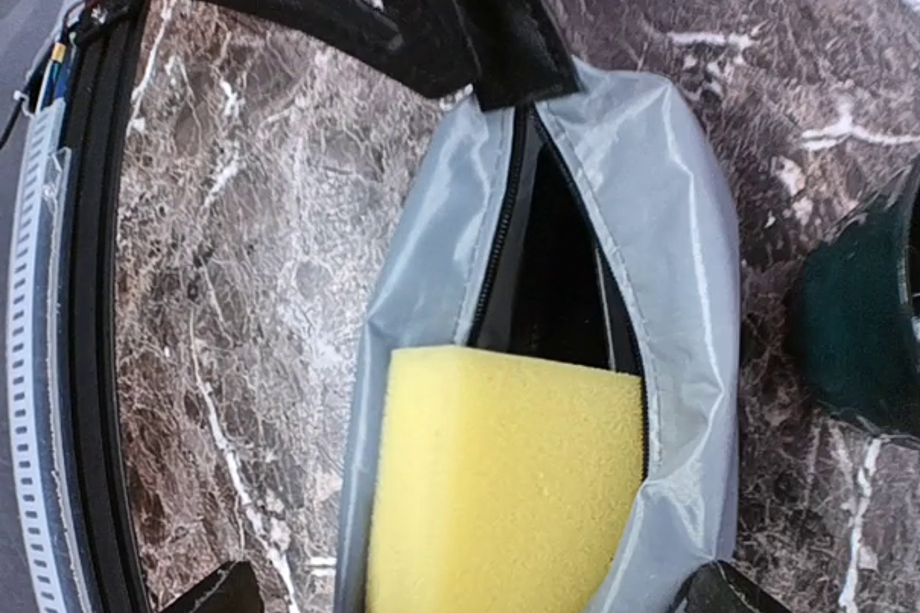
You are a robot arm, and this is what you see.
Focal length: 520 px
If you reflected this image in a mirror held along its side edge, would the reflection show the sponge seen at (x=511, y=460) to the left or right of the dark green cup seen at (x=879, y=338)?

right

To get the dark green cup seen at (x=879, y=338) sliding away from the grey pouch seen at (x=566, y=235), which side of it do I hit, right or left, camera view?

left

